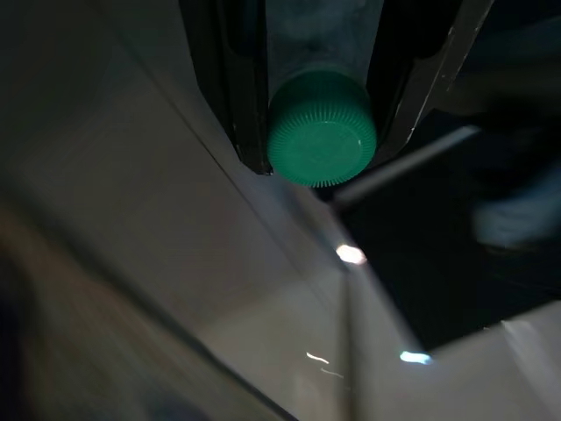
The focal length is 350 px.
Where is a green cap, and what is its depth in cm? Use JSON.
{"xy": [322, 129], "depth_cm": 7.4}
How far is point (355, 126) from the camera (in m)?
0.075
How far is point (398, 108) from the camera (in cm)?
7.4
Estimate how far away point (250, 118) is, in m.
0.077
